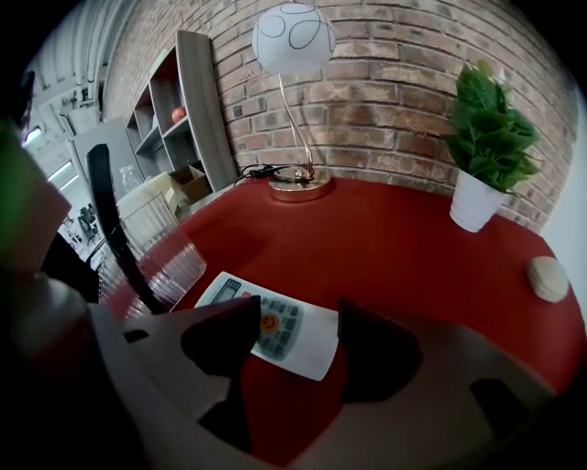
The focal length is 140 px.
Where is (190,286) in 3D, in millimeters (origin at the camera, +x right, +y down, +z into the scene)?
(-138, 71, 143)

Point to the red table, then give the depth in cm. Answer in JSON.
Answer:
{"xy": [404, 239], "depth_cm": 17.9}

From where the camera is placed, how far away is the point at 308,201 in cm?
28.0

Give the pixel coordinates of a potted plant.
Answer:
(486, 129)

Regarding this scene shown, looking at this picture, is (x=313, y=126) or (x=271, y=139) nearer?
(x=313, y=126)

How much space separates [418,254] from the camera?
0.154 metres

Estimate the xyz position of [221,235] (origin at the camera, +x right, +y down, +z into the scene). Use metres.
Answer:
(-0.132, 0.007, 0.219)

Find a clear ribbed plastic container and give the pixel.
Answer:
(151, 252)

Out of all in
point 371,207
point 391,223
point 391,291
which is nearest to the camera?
point 391,291

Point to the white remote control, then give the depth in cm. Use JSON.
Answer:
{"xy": [274, 324], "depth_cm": 10.1}

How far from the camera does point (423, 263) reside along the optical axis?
141 millimetres

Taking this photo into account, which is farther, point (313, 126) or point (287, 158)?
point (287, 158)

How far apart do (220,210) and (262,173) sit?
197 mm

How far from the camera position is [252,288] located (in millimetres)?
127

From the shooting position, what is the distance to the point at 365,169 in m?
0.357

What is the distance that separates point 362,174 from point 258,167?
37.2cm

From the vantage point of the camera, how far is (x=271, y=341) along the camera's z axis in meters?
0.090

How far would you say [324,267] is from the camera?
0.158 meters

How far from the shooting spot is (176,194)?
0.375 metres

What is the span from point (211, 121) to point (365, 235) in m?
0.577
